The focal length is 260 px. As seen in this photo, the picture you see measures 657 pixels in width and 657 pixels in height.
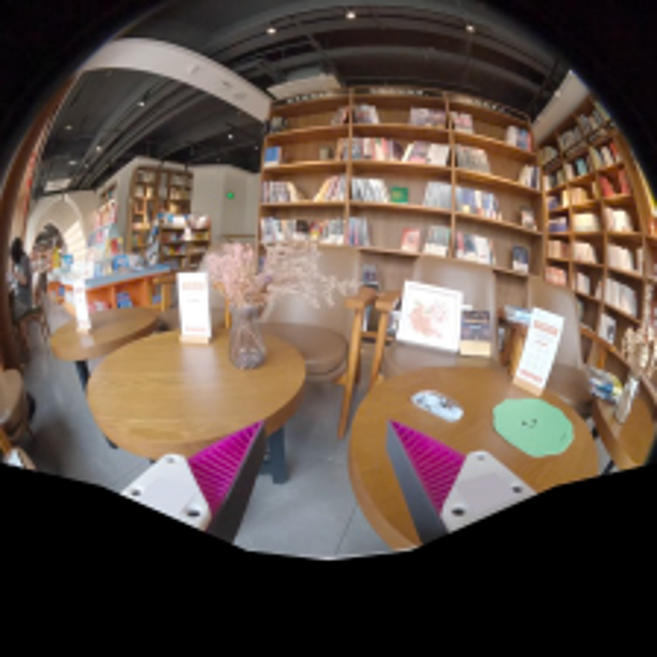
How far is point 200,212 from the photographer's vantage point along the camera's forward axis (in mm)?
5001

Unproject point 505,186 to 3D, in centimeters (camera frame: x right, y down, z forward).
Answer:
(153.7, -122.5, 154.9)

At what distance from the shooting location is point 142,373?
1.626 feet

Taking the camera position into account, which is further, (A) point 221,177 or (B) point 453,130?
(A) point 221,177

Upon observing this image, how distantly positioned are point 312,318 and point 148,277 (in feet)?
7.15

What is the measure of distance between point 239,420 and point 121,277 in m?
2.44

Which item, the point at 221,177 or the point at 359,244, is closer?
the point at 359,244

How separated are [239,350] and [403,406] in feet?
1.28

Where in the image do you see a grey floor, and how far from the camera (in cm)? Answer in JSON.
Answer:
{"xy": [309, 505], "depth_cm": 73.5}

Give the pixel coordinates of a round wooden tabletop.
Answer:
[588,464]

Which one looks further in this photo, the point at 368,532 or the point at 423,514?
the point at 368,532

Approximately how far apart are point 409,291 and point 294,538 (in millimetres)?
1117

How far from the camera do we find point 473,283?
112.5cm

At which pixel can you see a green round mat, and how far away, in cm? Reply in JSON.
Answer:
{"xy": [532, 426], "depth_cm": 38.1}

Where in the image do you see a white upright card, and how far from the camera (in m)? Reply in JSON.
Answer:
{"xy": [195, 306], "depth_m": 0.706}

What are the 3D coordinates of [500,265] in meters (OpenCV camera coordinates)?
(1.583, -0.574, 1.935)

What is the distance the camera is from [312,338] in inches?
44.00

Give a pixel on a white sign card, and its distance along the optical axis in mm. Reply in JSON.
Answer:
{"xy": [429, 318], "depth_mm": 1111}

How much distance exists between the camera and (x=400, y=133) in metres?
1.68

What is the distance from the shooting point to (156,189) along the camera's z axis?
388.9 cm

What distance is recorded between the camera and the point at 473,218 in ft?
5.72

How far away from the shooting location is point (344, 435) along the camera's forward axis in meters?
1.12

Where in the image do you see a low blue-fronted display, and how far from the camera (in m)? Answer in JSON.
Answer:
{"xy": [112, 291], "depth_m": 1.888}
